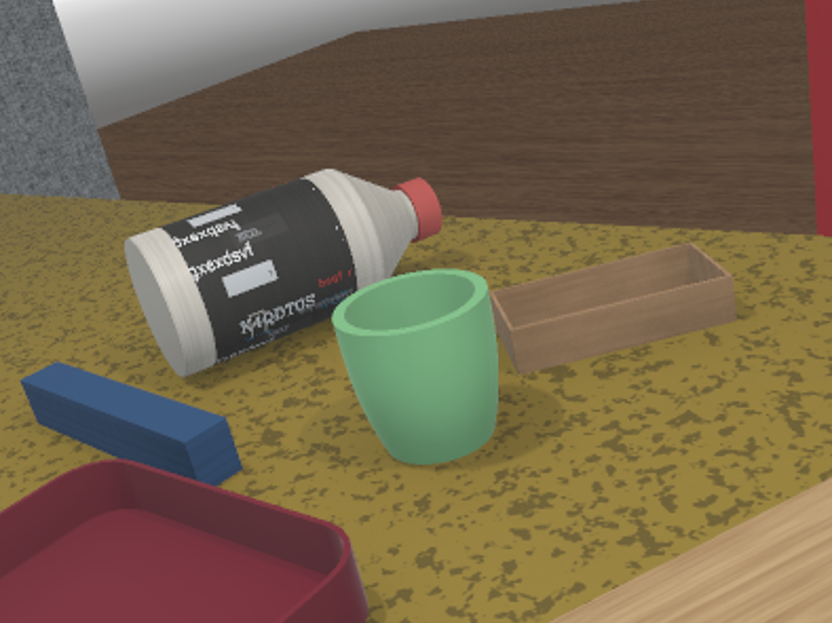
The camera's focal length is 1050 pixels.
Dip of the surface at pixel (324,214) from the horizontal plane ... 49°
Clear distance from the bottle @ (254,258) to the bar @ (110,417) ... 32 mm
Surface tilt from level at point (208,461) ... 90°
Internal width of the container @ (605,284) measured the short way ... 42 mm
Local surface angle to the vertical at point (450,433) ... 13°
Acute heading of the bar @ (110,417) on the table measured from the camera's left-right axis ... 44°
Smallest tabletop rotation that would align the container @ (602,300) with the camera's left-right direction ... 7°
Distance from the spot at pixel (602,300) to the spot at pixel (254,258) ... 155 mm
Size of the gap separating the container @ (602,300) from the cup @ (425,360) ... 23 mm
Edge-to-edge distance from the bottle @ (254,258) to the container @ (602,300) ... 65 mm
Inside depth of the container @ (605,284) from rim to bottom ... 18 mm
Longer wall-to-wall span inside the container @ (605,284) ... 87 mm
